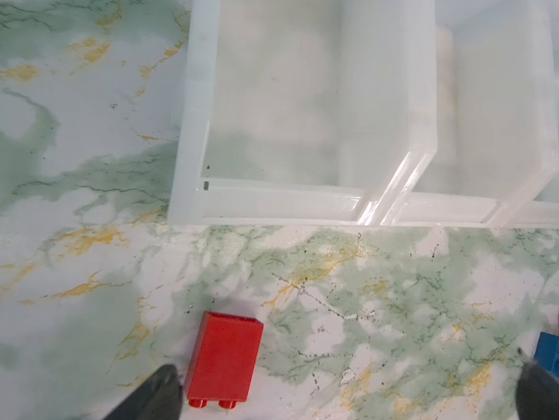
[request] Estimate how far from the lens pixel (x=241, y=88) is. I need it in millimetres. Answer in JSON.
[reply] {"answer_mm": 235}
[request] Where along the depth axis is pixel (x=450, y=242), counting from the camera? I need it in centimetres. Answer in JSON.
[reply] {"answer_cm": 30}
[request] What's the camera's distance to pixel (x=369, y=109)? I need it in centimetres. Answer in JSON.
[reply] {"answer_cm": 22}
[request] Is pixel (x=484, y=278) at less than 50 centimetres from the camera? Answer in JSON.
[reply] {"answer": true}
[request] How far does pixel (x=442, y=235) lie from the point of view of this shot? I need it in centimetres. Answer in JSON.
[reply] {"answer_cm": 29}
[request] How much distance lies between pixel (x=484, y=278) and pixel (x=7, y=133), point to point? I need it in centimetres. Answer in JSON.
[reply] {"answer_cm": 34}
